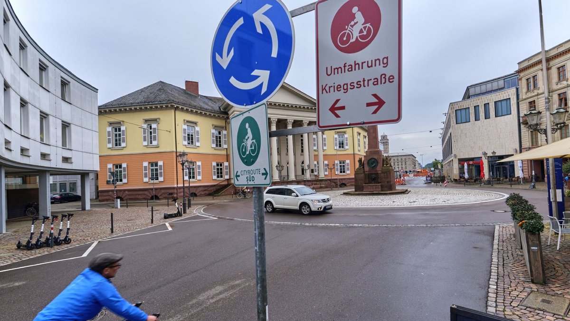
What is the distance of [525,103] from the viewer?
1554 inches

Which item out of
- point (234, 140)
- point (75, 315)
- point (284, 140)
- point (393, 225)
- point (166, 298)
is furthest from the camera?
point (284, 140)

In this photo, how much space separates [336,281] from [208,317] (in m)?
2.53

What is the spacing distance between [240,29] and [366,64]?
83cm

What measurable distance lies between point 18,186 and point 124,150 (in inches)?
515

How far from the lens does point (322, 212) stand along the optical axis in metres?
16.5

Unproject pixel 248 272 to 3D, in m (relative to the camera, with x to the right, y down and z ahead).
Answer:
(-0.80, 2.47, 6.38)

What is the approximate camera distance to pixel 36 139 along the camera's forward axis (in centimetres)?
1596

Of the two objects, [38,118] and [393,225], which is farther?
[38,118]

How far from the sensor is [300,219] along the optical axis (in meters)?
14.2

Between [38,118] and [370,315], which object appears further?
[38,118]

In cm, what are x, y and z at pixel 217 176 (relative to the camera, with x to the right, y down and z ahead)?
(-894, 208, 3841)

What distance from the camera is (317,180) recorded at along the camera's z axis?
4138cm

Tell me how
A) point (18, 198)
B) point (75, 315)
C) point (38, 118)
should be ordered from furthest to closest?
1. point (18, 198)
2. point (38, 118)
3. point (75, 315)

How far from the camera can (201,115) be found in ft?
122

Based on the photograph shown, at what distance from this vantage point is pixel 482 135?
46531 millimetres

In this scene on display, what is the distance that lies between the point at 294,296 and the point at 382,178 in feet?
81.1

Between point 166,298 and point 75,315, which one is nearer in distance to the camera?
point 75,315

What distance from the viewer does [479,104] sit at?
4709 centimetres

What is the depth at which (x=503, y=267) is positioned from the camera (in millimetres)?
6129

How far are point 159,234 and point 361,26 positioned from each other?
12.5 m

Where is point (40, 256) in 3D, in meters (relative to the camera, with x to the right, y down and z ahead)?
(-7.71, 3.01, 9.09)

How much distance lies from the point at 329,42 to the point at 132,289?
6.07 metres
